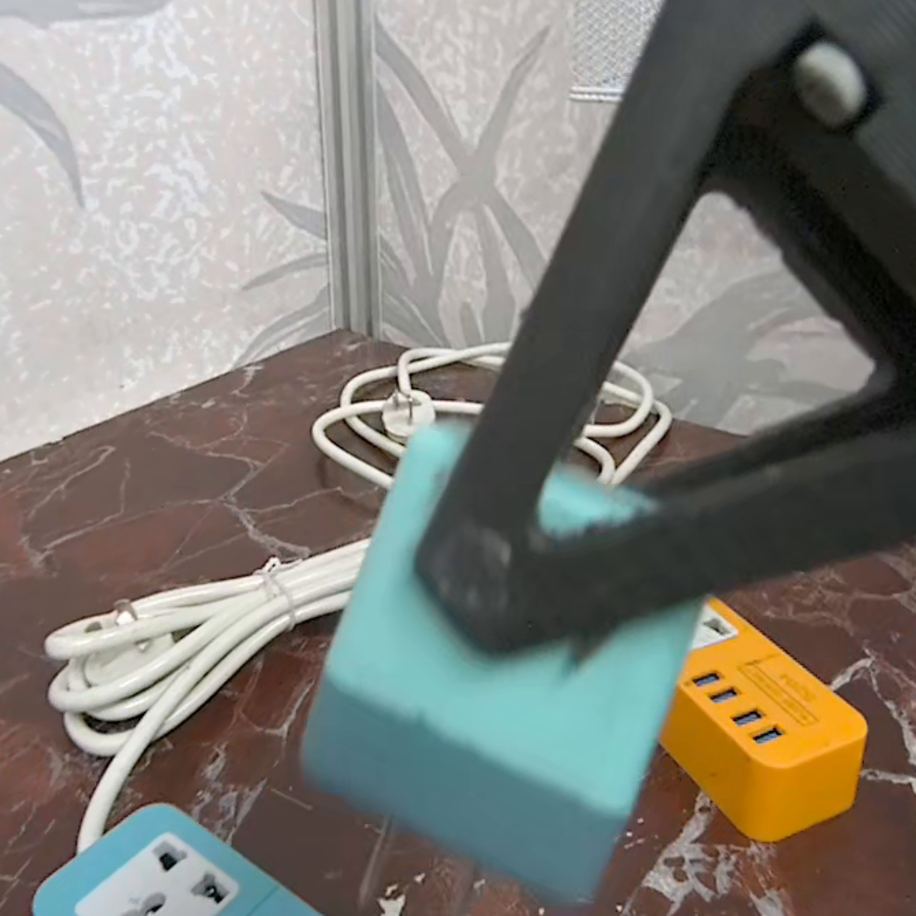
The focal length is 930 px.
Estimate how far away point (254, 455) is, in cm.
58.5
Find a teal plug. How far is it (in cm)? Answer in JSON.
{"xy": [497, 750], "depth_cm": 10.8}
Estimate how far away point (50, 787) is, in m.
0.342
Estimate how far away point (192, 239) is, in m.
0.709
